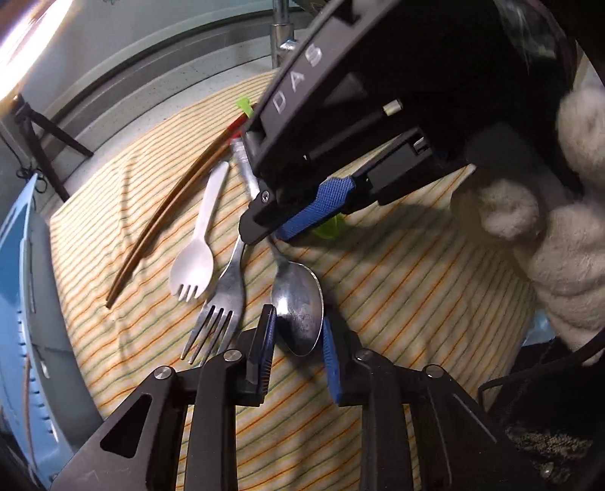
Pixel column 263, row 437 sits 9.4 cm from the camera.
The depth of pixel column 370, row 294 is 12.8 cm.
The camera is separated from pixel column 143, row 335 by 11.8 cm.
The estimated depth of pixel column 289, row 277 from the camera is 12.7 cm.
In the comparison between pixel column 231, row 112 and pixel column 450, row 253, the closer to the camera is pixel column 450, row 253.
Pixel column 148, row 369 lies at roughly 10.9 cm from the camera.
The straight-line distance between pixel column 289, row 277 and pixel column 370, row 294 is 4.8 cm.
